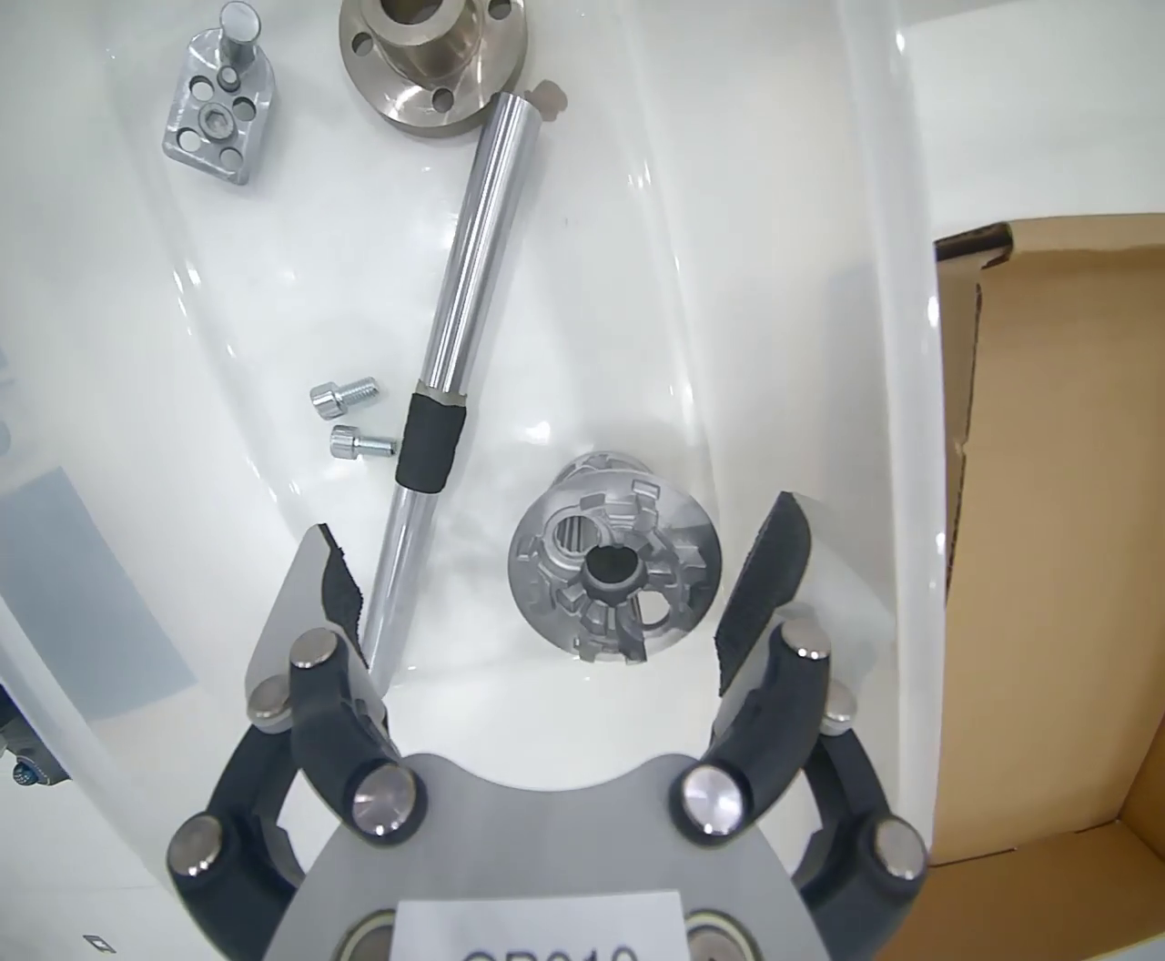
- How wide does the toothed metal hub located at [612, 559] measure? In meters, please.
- approx. 0.055 meters
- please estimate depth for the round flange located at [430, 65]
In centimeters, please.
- approx. 11.8 centimeters
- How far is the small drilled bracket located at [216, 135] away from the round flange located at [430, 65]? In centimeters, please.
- approx. 7.4 centimeters
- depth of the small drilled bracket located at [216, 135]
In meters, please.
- approx. 0.128 meters
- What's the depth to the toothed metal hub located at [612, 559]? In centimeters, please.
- approx. 11.3 centimeters
